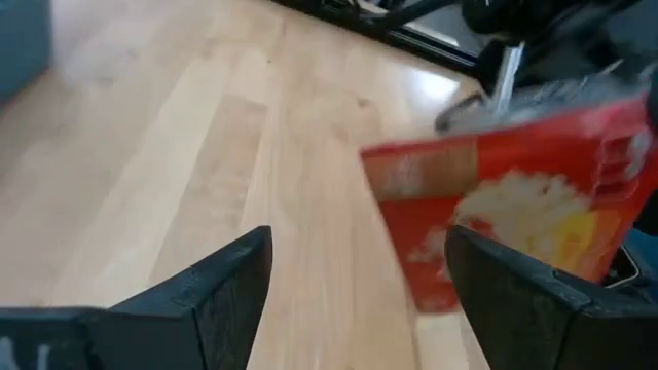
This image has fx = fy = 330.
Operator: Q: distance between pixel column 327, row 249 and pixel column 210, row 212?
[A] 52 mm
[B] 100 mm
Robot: B
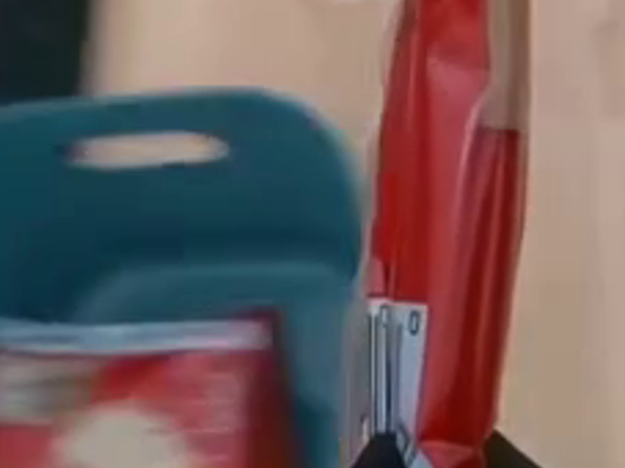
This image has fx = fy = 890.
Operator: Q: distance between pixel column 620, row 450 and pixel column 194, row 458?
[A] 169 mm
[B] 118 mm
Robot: A
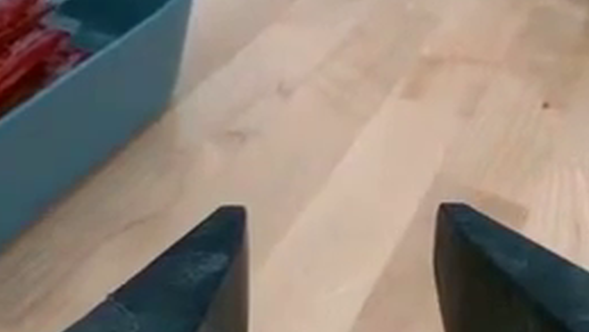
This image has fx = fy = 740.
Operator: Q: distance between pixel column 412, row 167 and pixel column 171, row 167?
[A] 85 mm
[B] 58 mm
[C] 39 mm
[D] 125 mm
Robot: D
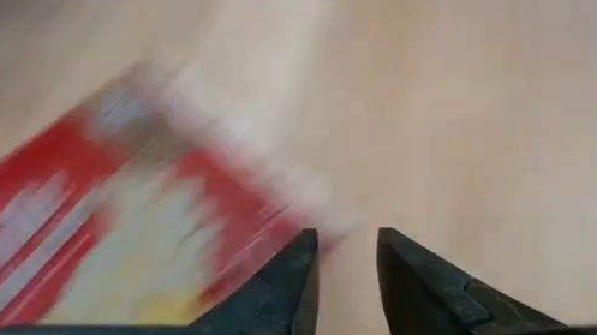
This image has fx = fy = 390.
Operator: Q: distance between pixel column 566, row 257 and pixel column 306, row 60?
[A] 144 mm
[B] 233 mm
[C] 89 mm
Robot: A
